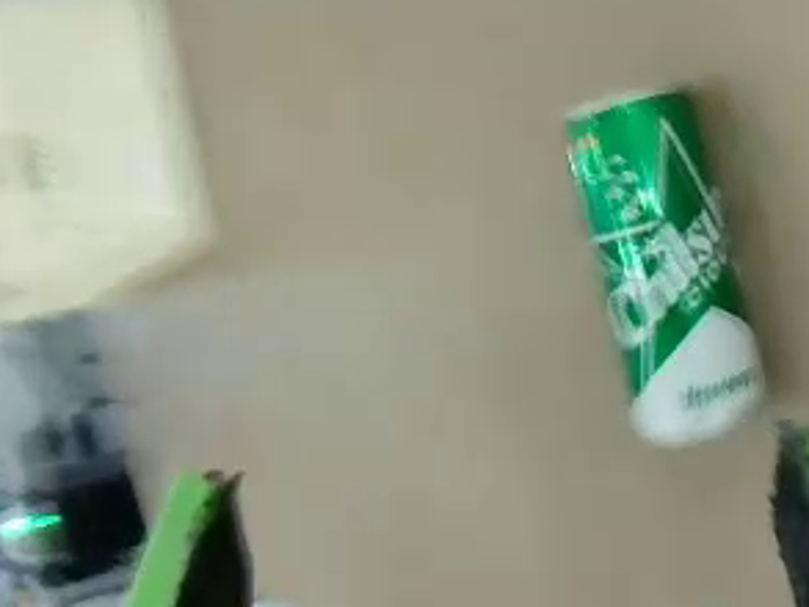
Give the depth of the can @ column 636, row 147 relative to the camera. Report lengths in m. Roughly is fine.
0.38m
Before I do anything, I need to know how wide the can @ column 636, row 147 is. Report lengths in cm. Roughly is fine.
5cm
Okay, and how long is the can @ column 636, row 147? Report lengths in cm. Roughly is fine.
14cm
